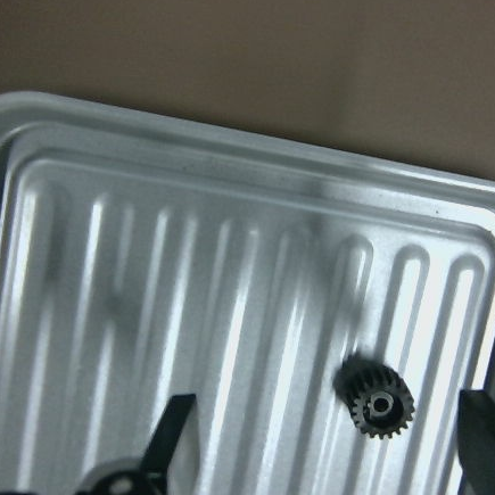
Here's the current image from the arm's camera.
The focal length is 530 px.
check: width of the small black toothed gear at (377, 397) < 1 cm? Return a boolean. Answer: false
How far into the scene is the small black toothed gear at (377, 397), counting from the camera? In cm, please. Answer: 17.9
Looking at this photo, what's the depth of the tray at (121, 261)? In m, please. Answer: 0.172
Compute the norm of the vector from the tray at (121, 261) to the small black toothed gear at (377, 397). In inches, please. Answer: 3.8
